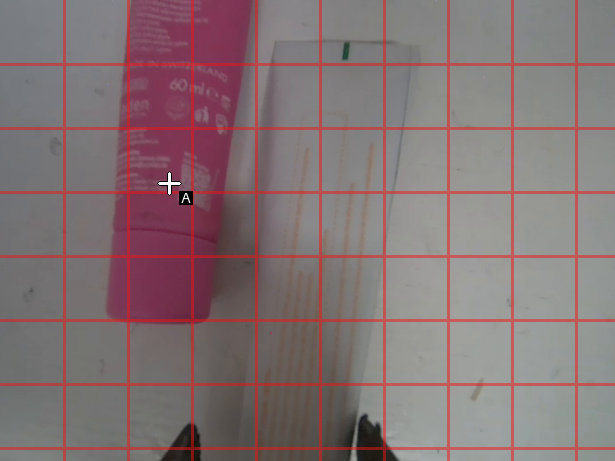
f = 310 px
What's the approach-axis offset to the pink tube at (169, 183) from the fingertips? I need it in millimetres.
23

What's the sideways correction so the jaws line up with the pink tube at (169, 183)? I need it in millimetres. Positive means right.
-29

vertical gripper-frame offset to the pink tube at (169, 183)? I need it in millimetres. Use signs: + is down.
-68

